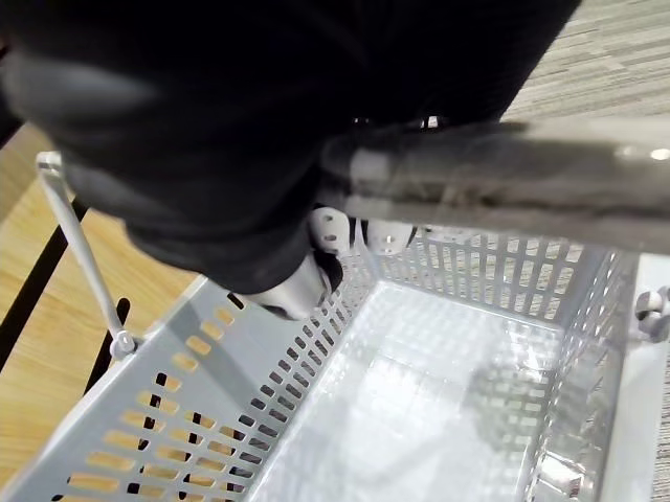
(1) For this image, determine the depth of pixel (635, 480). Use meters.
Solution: 0.100
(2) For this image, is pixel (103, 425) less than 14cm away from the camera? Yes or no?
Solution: no
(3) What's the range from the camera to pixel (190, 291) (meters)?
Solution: 0.216
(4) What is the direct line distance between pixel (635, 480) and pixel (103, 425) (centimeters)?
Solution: 24.6
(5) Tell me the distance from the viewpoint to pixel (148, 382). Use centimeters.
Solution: 20.0
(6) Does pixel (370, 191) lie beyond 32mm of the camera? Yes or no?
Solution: yes
